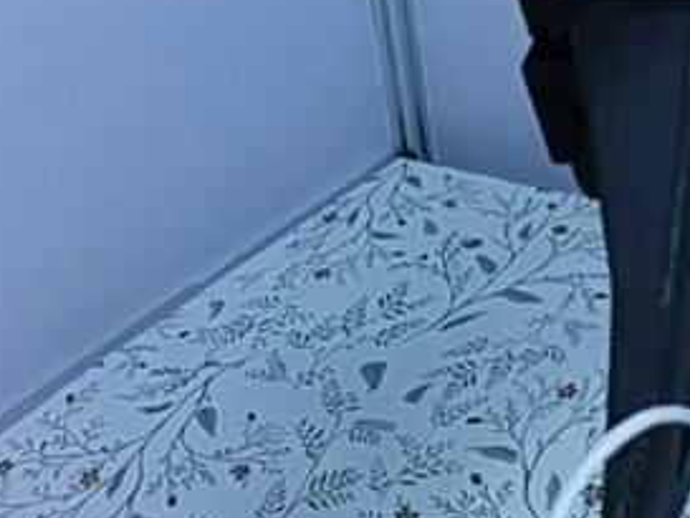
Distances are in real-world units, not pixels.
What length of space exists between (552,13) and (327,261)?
0.59 metres

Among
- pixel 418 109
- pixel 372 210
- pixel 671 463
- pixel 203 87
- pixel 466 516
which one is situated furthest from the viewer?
pixel 418 109

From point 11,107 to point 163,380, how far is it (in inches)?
8.87

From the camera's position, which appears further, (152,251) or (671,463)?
(152,251)

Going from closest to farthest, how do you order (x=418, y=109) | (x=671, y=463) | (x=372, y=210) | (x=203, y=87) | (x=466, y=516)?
(x=671, y=463) < (x=466, y=516) < (x=203, y=87) < (x=372, y=210) < (x=418, y=109)

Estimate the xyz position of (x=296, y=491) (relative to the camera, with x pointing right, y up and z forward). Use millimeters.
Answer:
(-31, -140, 509)

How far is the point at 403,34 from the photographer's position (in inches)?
33.72

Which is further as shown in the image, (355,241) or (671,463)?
(355,241)

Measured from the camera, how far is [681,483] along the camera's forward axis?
11.4cm

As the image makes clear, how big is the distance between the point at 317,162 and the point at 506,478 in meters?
0.43

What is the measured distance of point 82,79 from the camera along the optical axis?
2.061 feet

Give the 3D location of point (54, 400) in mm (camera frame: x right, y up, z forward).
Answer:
(-222, -107, 627)

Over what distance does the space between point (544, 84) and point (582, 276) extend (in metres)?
0.52

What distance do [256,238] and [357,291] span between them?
0.16 m

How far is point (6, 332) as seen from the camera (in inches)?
24.88

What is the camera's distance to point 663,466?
0.362ft

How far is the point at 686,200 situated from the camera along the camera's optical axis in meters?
0.11

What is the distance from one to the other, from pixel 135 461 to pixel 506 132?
1.606 ft

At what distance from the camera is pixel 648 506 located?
11.2 centimetres

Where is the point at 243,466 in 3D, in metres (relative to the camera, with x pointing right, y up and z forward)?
(-0.066, -0.130, 0.536)

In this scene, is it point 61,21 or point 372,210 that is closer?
point 61,21

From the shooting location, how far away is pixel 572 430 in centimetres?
50.7

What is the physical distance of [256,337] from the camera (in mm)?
650
